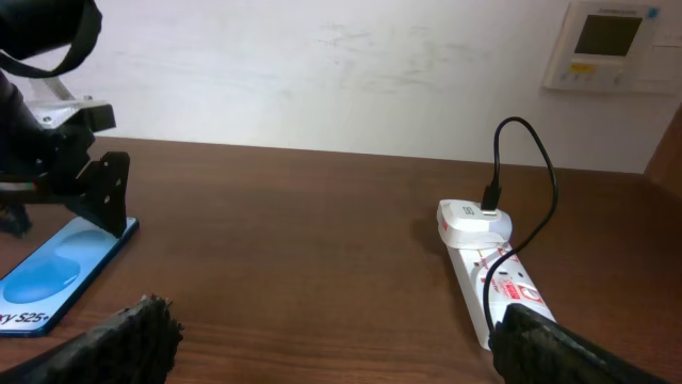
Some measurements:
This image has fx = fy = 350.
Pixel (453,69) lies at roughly 554 millimeters from the camera.
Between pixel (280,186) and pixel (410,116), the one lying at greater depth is pixel (410,116).
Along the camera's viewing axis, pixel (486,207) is 362 millimeters out.
